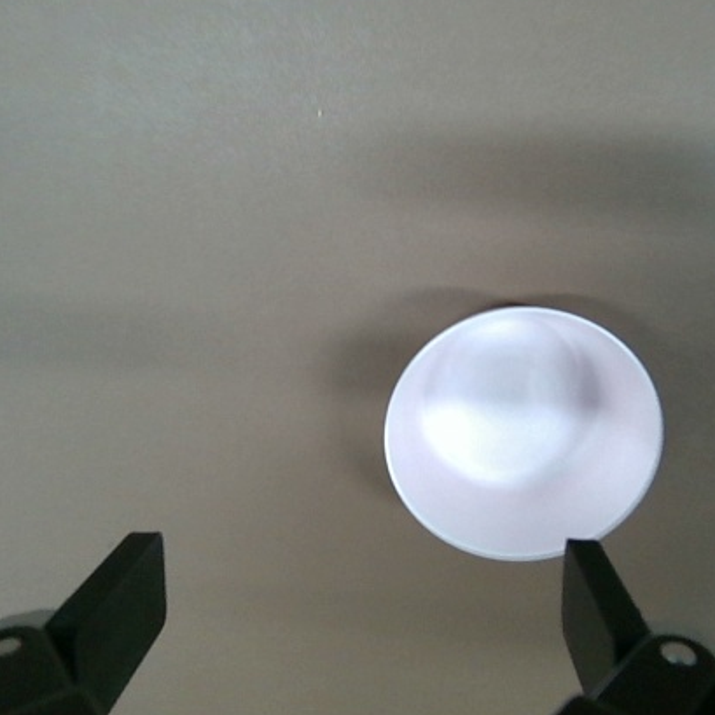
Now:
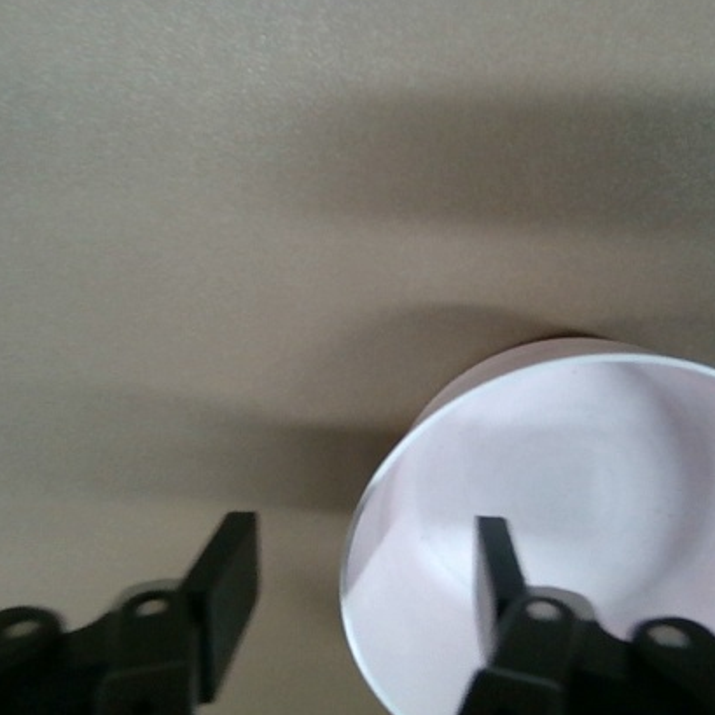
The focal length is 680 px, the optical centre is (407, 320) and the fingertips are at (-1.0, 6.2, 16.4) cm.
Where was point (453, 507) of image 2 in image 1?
[443, 402]
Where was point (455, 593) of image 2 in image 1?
[441, 455]
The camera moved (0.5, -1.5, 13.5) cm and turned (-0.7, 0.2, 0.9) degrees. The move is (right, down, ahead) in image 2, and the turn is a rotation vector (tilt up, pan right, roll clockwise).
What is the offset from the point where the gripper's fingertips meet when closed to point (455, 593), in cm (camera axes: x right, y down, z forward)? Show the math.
In image 1: (441, 455)
Lens distortion: small
Without the rotation = (441, 455) rotated by (0.7, -0.2, -0.9) degrees = (441, 446)
Shift in y = 446 - 593 = -147 px
Pixels from centre = 446 - 320 = 126 px
Depth = (focal length × move down - pixels from centre × move ahead) / shift = (680 × (-1.5) - 126 × 13.5) / (-147) = (-1020 - 1701) / (-147) = -2721 / (-147) = 18.5 cm
Right of the camera = (x - centre x) × depth / focal length = (455 - 407) × 18.5 / 680 = 1.3 cm
Down from the camera = (y - centre y) × depth / focal length = (593 - 320) × 18.5 / 680 = 7.4 cm
From the fingertips = (right, down, depth) - fingertips = (1.3, 7.4, 18.5) - (-1.0, 6.2, 16.4) = (2.3, 1.2, 2.1) cm
If I closed now, would that point be between the fingertips? no
